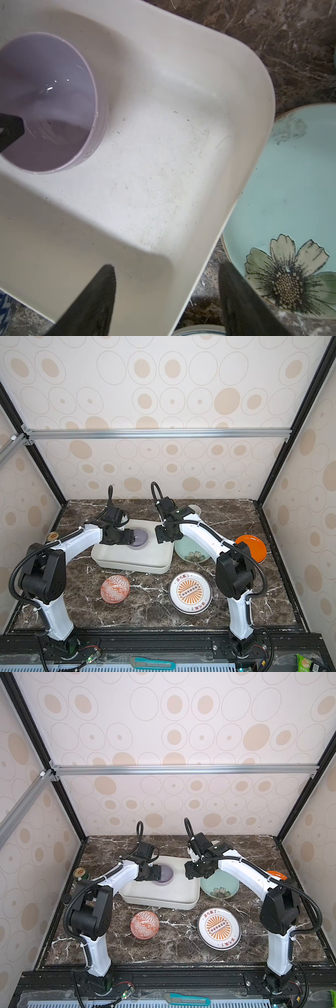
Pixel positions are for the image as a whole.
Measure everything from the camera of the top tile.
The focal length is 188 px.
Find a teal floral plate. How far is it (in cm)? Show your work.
Pixel: (335, 189)
Endpoints: (327, 103), (327, 318)
Span in the image = 318 - 103 = 215 px
Physical span ≈ 19.7 cm
Depth = focal length × physical span / span in the image = 188 × 19.7 / 215 = 17.2 cm
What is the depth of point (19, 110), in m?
0.194
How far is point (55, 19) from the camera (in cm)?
22.2
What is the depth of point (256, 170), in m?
0.197
